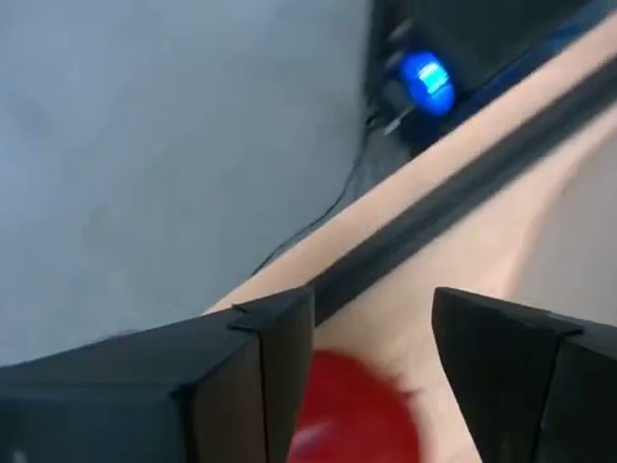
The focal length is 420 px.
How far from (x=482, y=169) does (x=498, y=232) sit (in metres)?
0.037

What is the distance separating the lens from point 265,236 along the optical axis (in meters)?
0.856

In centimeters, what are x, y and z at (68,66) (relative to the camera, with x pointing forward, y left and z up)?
(92.5, 51.2, 35.4)

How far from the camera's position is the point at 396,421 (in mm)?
156

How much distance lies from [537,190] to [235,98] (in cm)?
76.8

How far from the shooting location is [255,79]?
2.927ft

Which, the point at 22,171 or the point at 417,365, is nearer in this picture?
the point at 417,365

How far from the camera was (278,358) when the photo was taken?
0.069 meters

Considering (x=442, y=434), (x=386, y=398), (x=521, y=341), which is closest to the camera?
(x=521, y=341)

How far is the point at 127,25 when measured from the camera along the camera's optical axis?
923 mm

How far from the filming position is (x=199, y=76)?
90.3cm

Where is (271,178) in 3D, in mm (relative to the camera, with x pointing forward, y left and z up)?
(867, 73, 110)

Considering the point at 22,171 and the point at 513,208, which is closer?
the point at 513,208

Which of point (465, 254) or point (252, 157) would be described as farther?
point (252, 157)

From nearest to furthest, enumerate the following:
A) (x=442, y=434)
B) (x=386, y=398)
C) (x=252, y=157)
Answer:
(x=386, y=398) < (x=442, y=434) < (x=252, y=157)

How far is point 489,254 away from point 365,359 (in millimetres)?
90

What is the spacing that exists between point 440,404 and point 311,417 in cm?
9.6

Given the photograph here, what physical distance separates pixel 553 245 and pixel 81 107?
0.969 meters

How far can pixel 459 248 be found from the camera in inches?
8.89

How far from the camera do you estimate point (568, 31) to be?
23.3 cm

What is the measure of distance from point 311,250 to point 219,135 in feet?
2.355

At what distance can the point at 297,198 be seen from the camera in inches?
33.81

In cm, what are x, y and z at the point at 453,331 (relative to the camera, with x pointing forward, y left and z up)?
(9.0, -3.2, -2.2)
